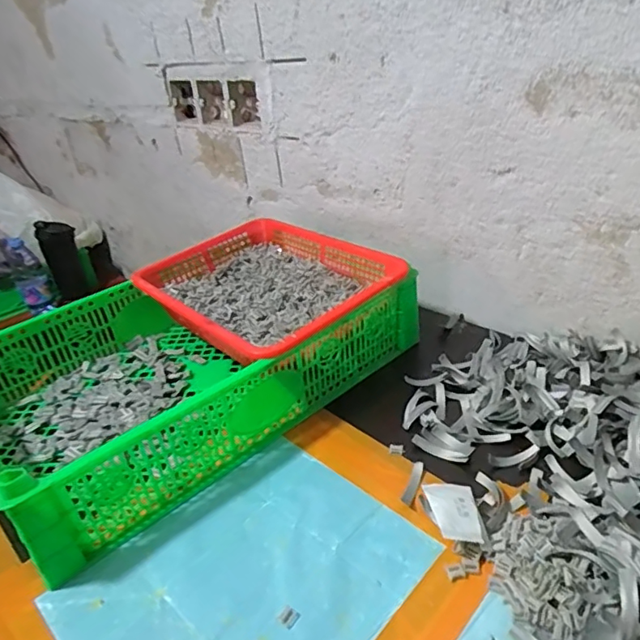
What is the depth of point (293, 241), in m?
0.630
